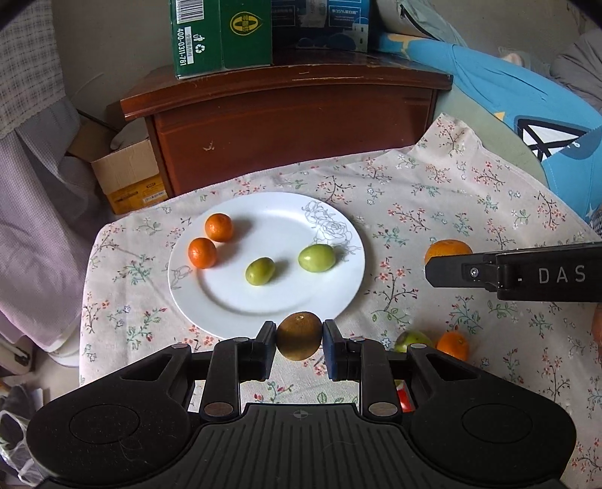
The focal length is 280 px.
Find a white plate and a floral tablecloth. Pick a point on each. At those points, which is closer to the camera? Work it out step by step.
White plate: at (263, 297), depth ≈ 26.5 cm
Floral tablecloth: at (433, 211), depth ≈ 36.0 cm
Comparison: 26.5 < 36.0
Answer: white plate
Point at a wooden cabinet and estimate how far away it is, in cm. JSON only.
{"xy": [294, 124], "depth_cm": 36.0}
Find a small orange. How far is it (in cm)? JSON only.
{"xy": [452, 344], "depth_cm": 20.6}
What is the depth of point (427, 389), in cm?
6.8
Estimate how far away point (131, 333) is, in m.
0.236
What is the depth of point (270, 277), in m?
0.272
